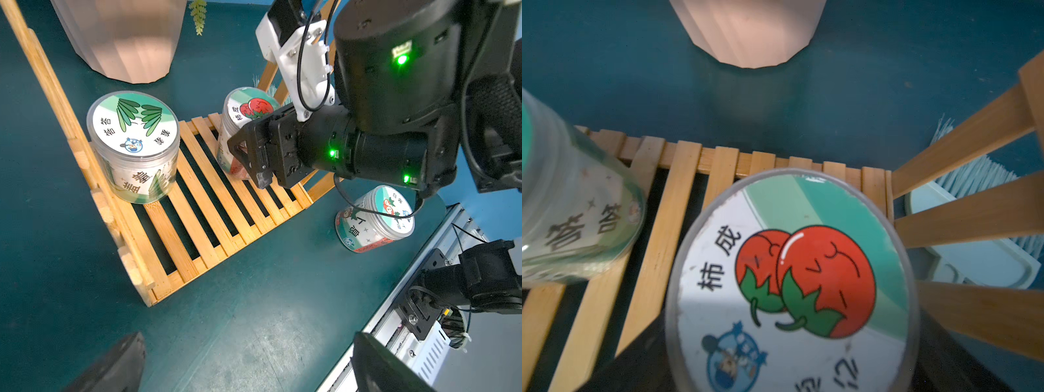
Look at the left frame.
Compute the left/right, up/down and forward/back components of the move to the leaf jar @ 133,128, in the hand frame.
10.9 cm to the left, 6.0 cm up and 15.9 cm forward
